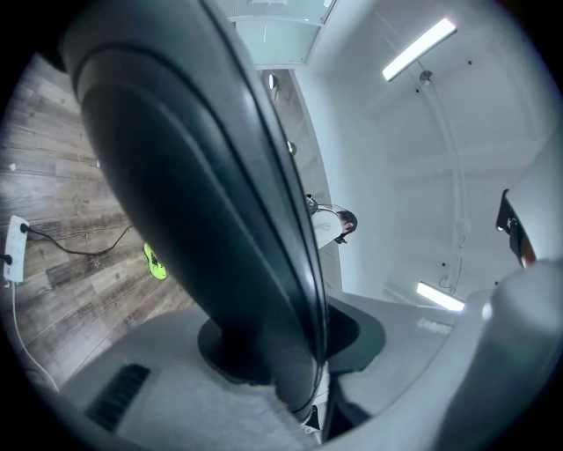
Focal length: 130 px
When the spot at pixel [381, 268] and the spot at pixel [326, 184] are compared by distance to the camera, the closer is the spot at pixel [326, 184].
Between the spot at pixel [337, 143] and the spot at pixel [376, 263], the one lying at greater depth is the spot at pixel [376, 263].
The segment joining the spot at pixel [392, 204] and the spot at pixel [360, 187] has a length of 0.97 metres.
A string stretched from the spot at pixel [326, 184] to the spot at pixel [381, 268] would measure 2.55 metres.
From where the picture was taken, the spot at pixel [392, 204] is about 2.48 metres away.
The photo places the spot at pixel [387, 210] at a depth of 2.54 metres.
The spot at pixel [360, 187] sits 2.38 metres from the camera.
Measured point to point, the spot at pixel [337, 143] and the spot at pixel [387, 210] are 1.83 metres apart.
